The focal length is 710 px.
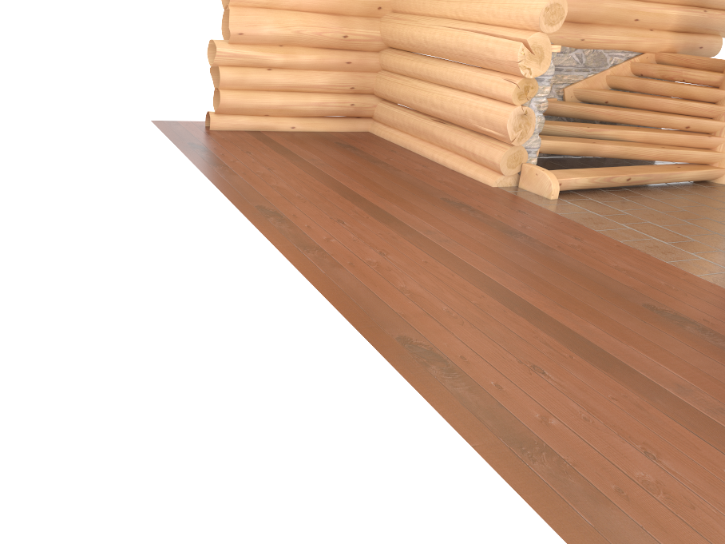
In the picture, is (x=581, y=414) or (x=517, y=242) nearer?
(x=581, y=414)

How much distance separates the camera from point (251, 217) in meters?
5.96

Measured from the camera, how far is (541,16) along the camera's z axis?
7060mm

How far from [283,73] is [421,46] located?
1.91 m

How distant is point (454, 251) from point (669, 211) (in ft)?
10.3

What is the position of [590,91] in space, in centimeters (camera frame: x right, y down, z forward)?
(296, -234, 929)

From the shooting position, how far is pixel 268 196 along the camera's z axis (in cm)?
662

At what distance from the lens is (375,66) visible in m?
9.96

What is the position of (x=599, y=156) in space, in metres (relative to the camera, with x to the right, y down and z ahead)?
(2.80, -1.37, 8.46)

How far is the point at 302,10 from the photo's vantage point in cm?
933

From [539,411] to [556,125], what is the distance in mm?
5891

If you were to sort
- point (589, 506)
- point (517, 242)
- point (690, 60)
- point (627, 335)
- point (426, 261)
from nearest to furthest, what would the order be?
point (589, 506) → point (627, 335) → point (426, 261) → point (517, 242) → point (690, 60)

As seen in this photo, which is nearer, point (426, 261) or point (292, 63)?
point (426, 261)

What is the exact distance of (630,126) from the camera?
9102 millimetres

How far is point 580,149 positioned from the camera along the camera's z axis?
826 centimetres

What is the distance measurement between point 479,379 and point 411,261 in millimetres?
1733

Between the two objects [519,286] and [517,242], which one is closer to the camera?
[519,286]

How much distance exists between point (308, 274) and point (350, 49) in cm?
576

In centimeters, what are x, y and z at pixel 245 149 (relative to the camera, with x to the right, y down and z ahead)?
(-139, -145, 840)

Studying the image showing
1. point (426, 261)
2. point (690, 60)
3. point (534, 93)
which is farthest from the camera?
point (690, 60)

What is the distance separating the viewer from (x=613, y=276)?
542 centimetres

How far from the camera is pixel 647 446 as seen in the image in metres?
3.29

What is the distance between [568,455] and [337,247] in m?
2.75
